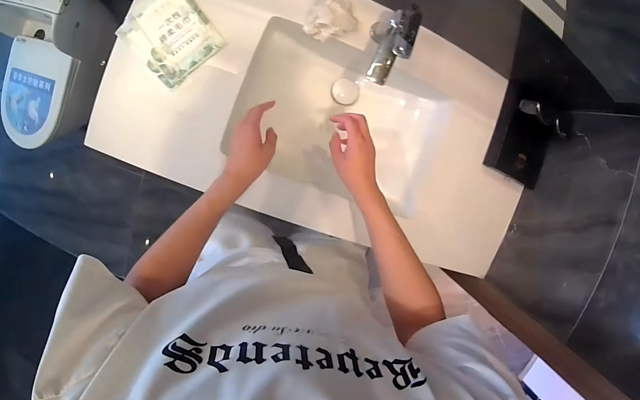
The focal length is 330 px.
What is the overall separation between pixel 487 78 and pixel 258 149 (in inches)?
24.35

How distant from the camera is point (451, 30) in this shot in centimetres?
64.0

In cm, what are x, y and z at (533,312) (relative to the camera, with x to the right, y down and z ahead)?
(53.5, 29.3, 65.2)

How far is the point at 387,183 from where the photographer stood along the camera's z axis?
2.584ft

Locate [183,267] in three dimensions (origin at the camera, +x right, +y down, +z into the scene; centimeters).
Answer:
(-18.8, 9.6, 41.7)

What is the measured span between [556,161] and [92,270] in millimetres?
1011

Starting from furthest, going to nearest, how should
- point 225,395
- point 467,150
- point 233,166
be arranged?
point 467,150
point 233,166
point 225,395

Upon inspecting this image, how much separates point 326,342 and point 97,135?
0.635 m

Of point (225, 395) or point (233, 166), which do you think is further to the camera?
point (233, 166)

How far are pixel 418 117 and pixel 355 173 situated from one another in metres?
0.328

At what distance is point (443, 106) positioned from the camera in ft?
2.489

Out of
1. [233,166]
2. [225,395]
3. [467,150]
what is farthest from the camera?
[467,150]

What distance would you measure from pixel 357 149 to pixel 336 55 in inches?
14.05

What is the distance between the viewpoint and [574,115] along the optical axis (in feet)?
2.022

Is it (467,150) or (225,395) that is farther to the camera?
(467,150)

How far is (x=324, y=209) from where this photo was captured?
2.375 ft

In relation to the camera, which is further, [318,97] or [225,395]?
[318,97]

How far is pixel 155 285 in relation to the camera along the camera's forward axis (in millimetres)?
383

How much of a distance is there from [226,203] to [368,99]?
1.621ft

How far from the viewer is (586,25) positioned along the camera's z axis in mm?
698

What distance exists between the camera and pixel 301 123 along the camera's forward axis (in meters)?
0.793

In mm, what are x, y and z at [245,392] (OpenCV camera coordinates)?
(-57, 155, 222)

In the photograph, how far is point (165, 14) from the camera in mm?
543
